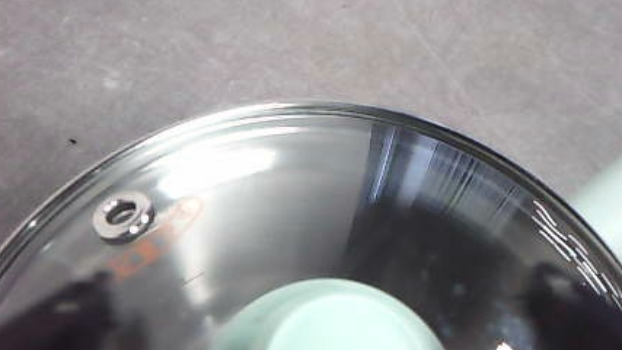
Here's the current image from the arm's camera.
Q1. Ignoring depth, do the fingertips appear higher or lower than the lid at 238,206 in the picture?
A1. lower

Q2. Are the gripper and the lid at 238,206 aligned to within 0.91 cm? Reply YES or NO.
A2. NO

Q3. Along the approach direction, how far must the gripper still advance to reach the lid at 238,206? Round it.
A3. 0.03 m

